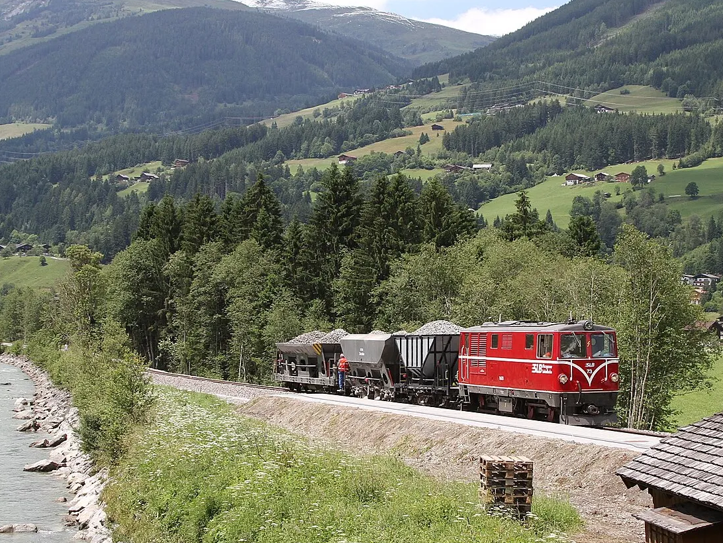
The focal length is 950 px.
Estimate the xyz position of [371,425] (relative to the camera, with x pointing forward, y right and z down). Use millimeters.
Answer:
(35537, 376, 5760)

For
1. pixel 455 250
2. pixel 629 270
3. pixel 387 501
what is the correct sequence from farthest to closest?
pixel 455 250 > pixel 629 270 > pixel 387 501

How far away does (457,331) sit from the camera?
1752 inches

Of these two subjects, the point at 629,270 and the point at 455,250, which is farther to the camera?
the point at 455,250

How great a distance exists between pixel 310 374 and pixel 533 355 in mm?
26337

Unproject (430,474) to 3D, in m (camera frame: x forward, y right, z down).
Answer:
(26.53, 1.93, 5.70)

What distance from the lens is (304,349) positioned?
59.8m

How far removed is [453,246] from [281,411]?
26.2 meters

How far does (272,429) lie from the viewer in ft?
106

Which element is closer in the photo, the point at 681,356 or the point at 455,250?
the point at 681,356

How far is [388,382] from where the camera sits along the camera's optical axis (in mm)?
47663

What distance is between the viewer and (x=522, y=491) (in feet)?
56.0

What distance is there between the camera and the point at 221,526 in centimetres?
1786

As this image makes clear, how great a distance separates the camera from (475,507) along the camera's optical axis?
663 inches

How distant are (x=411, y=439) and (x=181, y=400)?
18.2 m

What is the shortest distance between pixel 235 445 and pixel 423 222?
47.5 m

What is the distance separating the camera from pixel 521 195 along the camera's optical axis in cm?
7678

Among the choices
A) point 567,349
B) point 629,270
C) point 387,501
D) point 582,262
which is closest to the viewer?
point 387,501

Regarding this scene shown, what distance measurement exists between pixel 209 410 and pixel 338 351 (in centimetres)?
1558

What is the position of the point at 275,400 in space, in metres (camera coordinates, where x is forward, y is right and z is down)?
(48.88, -4.34, 6.58)

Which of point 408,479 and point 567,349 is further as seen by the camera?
point 567,349

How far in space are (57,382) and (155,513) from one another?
196 ft

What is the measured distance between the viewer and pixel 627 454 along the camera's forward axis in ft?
71.9
